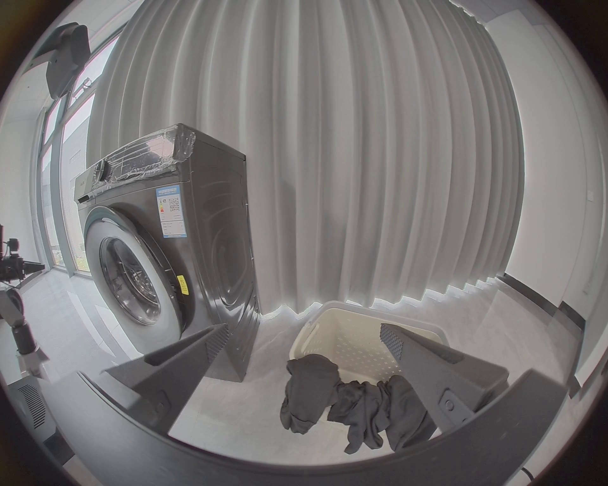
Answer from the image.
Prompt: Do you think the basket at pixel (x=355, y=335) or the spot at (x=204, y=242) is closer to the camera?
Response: the spot at (x=204, y=242)

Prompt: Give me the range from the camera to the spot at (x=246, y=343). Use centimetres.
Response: roughly 60.3 centimetres

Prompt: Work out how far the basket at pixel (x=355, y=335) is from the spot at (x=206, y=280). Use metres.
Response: roughly 0.483 metres

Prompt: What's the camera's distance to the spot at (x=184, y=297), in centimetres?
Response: roughly 35.2 centimetres

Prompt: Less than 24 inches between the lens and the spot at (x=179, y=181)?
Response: yes

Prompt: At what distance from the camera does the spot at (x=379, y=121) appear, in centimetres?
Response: roughly 61.8 centimetres

